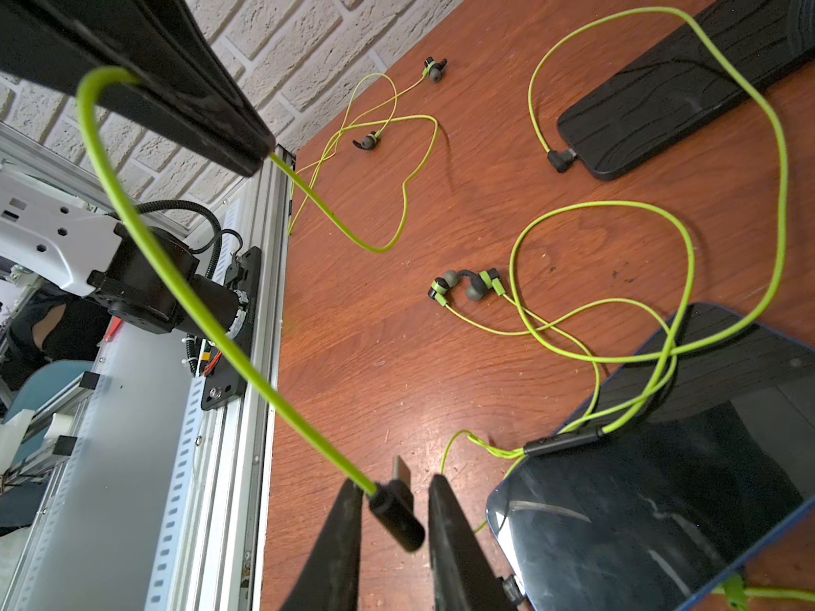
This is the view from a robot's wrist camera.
The fingertips lie closer to one of the glossy blue-rimmed phone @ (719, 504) and the inline remote: the inline remote.
